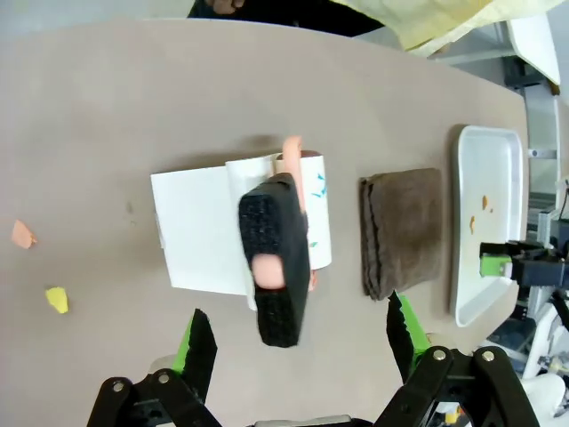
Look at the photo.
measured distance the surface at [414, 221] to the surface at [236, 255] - 28.5 cm
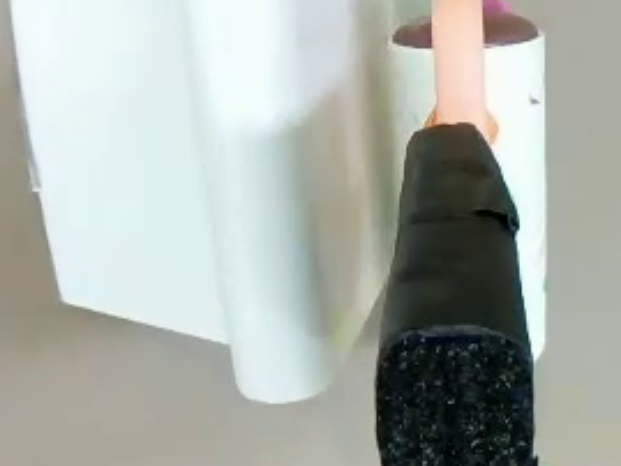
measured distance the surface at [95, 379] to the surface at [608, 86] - 21.6 cm
